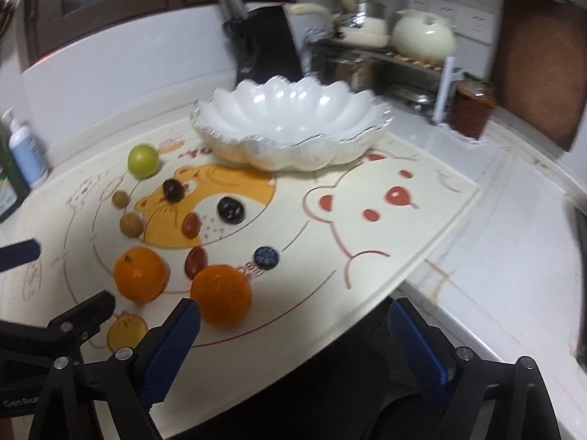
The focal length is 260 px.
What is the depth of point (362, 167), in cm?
33.2
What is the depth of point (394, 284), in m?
0.204
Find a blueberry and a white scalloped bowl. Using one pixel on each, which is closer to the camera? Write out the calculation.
Blueberry: pixel (266, 256), depth ≈ 20.9 cm
White scalloped bowl: pixel (280, 124), depth ≈ 40.8 cm
Depths: 20.9 < 40.8
Closer: blueberry
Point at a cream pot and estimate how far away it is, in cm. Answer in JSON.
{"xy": [424, 36], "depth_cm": 39.0}
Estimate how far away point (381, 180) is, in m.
0.313
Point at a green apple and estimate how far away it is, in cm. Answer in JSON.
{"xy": [144, 157], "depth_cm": 29.0}
